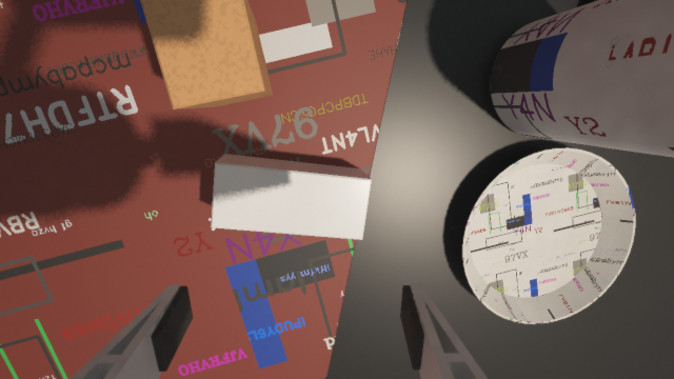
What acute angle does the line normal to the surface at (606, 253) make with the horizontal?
~36 degrees
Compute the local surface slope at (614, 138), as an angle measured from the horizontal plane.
~90 degrees
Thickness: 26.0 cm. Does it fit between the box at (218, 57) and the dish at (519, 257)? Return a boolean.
false
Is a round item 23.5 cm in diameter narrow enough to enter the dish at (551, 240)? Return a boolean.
false
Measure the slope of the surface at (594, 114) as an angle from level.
~90 degrees
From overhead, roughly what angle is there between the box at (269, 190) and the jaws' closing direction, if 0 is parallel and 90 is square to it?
~7 degrees
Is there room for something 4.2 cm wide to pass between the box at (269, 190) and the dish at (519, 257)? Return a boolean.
true
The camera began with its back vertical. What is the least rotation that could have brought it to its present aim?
~75 degrees
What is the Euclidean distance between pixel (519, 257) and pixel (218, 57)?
~21.6 cm
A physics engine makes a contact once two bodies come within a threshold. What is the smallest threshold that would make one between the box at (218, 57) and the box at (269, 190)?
~2.6 cm
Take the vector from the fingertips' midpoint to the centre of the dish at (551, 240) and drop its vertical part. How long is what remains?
~15.8 cm
